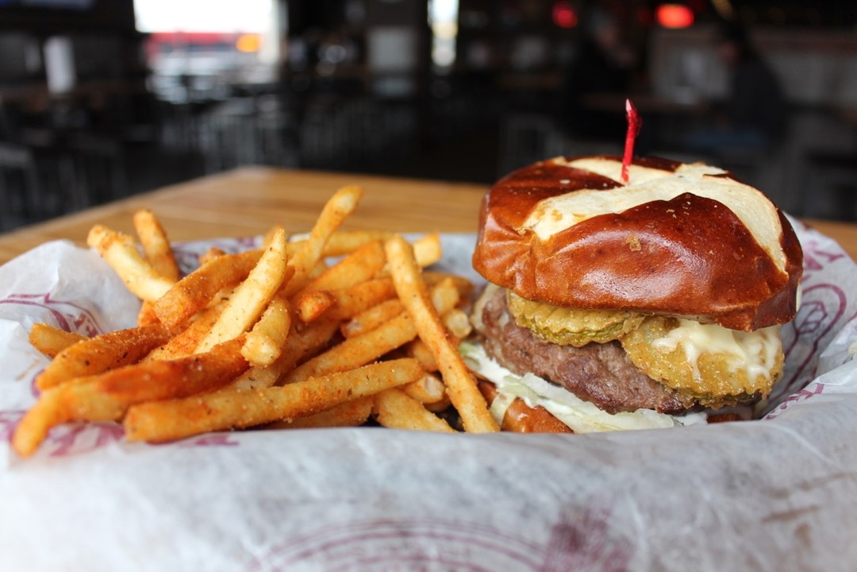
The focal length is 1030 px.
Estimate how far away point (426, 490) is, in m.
0.28
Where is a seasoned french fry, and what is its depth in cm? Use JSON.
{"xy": [263, 402], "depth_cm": 30.5}
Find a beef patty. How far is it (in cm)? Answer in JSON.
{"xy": [576, 365], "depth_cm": 36.5}
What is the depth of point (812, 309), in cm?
40.2
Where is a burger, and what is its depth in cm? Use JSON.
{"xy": [629, 295], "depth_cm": 33.5}
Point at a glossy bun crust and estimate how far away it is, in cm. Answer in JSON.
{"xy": [638, 252], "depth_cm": 33.5}
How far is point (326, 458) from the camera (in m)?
0.28
